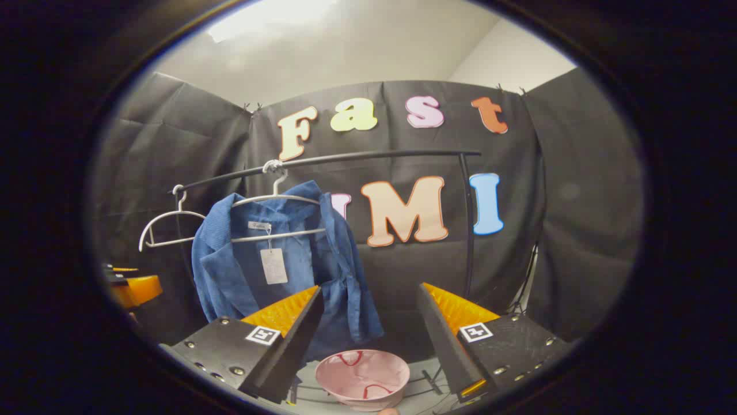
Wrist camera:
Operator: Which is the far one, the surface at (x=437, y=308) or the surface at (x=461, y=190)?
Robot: the surface at (x=461, y=190)
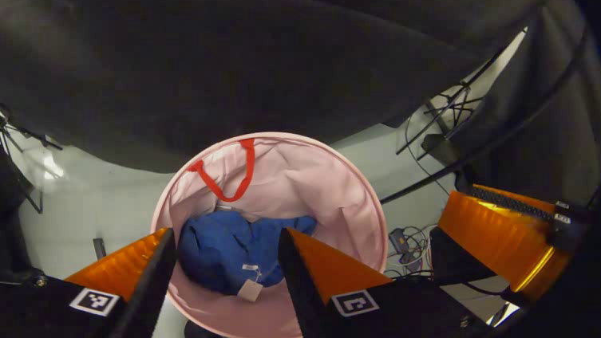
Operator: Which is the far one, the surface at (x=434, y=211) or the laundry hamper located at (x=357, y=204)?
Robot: the surface at (x=434, y=211)
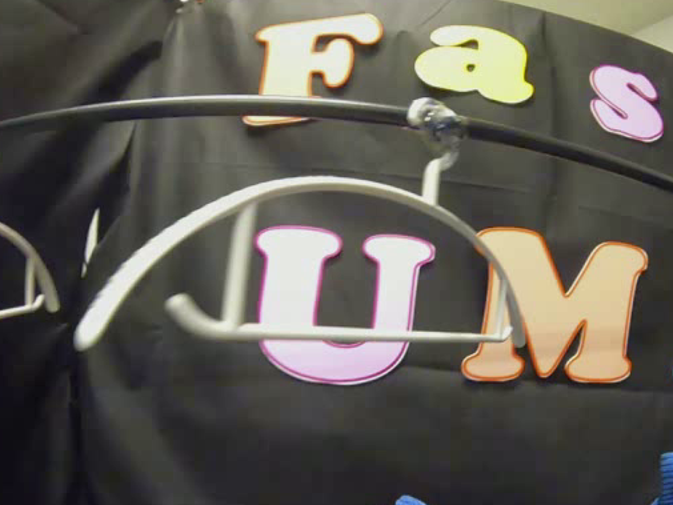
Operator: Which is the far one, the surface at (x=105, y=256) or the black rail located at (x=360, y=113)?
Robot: the surface at (x=105, y=256)
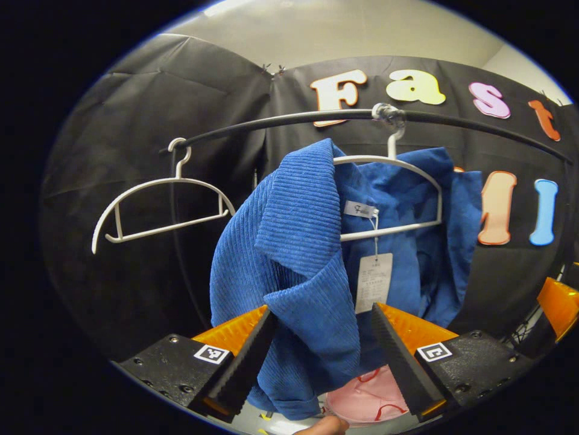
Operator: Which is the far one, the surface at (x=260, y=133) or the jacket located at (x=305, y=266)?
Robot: the surface at (x=260, y=133)
